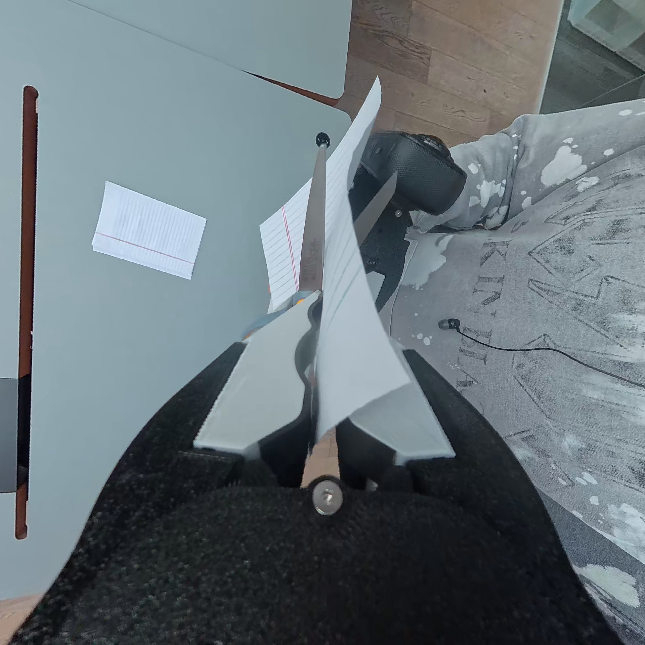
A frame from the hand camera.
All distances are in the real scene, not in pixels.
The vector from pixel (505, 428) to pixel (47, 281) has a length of 779 mm.
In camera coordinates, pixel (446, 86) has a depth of 1463 mm.
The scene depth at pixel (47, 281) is 527 mm.
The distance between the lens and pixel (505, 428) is 255 mm.
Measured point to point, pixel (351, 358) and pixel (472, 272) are 280 mm apart.
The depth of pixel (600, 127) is 255 mm.
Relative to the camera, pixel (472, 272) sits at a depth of 301 mm.
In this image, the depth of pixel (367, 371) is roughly 71 mm.
